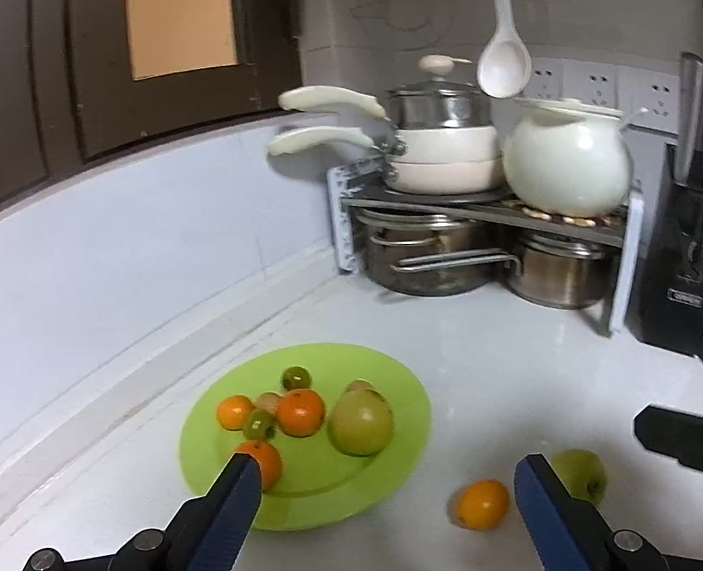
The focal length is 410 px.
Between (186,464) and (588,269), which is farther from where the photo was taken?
(588,269)

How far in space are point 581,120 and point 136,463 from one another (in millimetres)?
553

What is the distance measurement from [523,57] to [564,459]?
1.527ft

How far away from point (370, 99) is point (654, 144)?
1.334 ft

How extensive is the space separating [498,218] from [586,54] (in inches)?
12.70

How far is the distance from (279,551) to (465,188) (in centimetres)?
43.8

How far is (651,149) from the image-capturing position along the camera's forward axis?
17.57 inches

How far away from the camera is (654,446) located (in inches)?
4.16

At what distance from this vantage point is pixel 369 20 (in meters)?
0.52

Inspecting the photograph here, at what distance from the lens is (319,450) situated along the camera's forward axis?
12.23 inches

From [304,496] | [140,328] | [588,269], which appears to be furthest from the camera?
[588,269]

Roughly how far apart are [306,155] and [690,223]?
484 mm

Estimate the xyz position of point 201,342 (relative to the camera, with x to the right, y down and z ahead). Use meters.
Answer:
(-0.179, 0.062, 0.454)

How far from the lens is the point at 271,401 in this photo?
34.1 centimetres

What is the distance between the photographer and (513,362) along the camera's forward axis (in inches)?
15.33

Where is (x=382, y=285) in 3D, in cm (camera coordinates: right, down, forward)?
(4.4, 0.0, 58.4)

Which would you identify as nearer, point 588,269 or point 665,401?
point 665,401

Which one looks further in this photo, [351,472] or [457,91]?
[457,91]

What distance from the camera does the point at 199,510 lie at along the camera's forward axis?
0.08 metres

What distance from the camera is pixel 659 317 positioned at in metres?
0.36

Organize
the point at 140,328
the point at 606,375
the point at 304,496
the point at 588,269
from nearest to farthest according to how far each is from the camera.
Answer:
1. the point at 304,496
2. the point at 606,375
3. the point at 140,328
4. the point at 588,269

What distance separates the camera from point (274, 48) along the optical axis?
53.6cm

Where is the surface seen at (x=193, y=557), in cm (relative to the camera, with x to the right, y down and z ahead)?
(-3.3, 5.2, 6.2)
